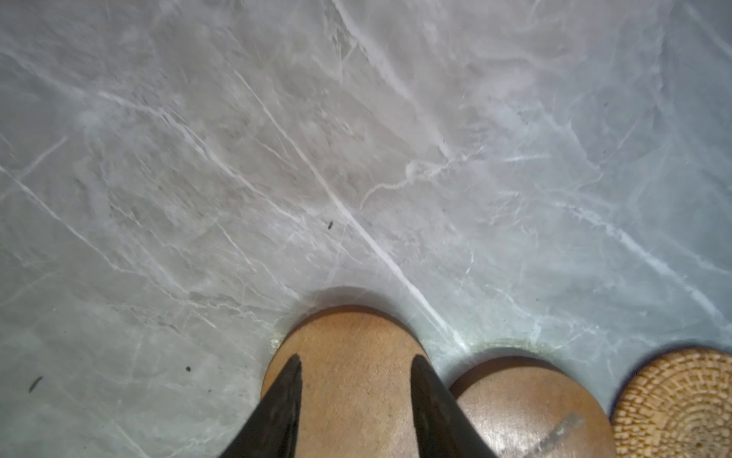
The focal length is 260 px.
Up or down from the gripper's aim in the wrist cam: how far to the smeared brown disc at [532, 412] (centimeters)? Answer in JSON. Count down as positive.
Answer: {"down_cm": 7.5}
From the fingertips, how far forward (along the gripper axis) is the smeared brown disc at [532, 412] (centimeters)? Answer in JSON.
Answer: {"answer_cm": 2.7}
The gripper needs to line up with the smeared brown disc at [532, 412]; what side-to-side move does that take (centimeters)? Answer in JSON. Count right as positive.
Answer: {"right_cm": 10.6}
